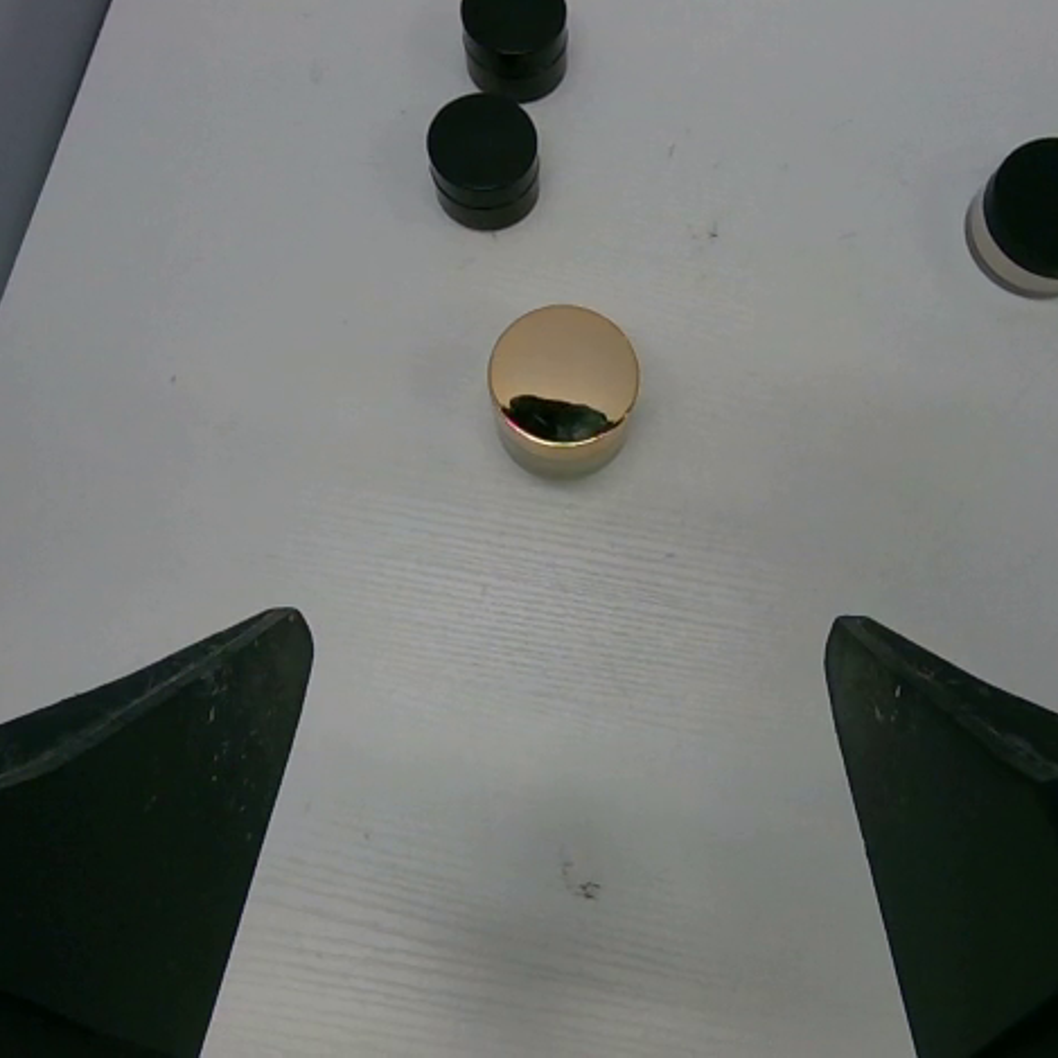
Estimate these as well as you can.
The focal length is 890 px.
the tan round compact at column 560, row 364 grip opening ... 0.052 m
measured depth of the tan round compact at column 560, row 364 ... 0.317 m
